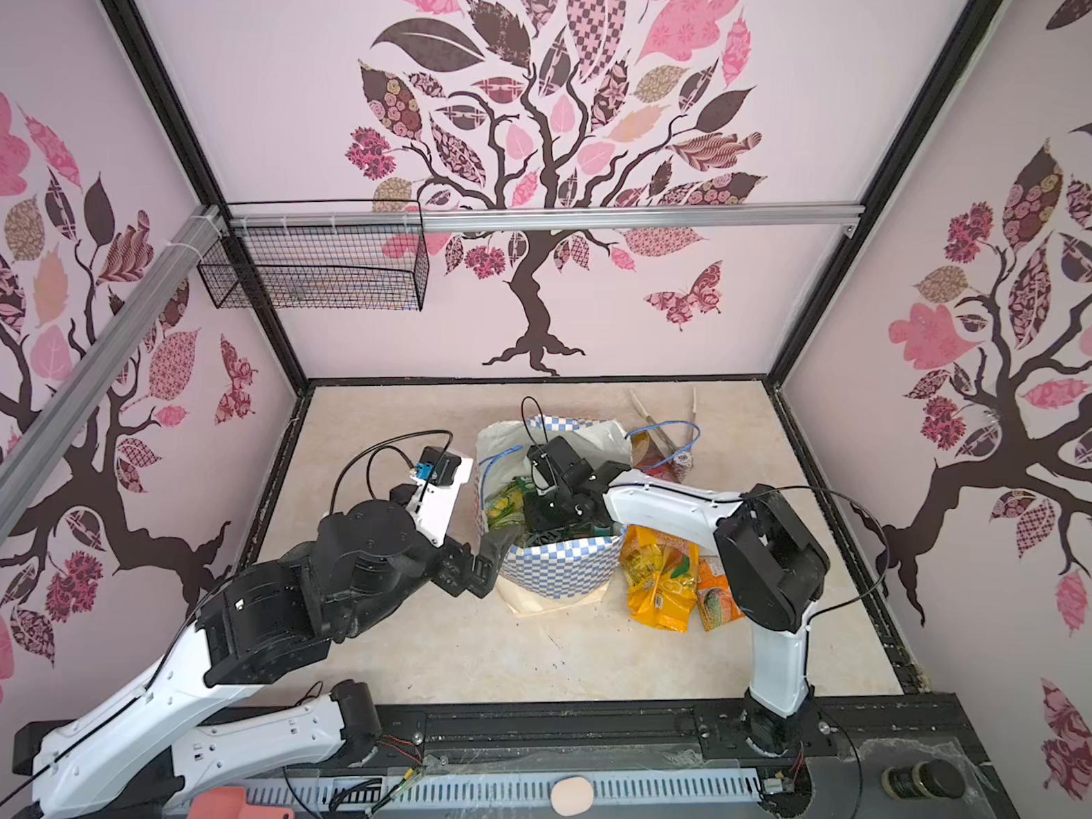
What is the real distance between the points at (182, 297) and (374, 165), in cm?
39.7
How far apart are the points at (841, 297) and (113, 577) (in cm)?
137.4
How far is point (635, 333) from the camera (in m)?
1.202
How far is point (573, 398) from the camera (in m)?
1.213
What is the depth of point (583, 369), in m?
1.261
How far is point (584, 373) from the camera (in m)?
1.248
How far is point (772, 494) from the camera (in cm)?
53.3
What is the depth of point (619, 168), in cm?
89.2
